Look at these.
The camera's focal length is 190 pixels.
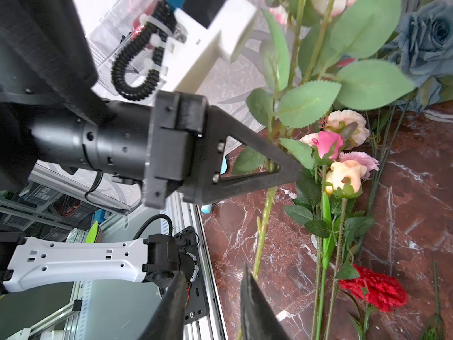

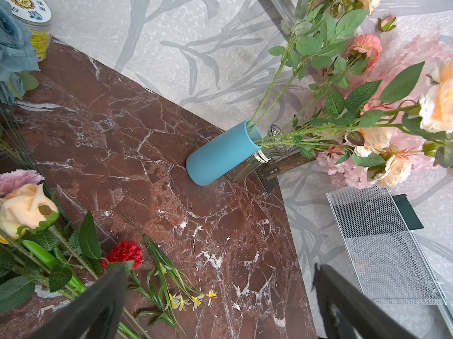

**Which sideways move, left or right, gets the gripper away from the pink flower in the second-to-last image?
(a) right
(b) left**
(b) left

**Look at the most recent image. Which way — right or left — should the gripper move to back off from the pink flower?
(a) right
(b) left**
(a) right

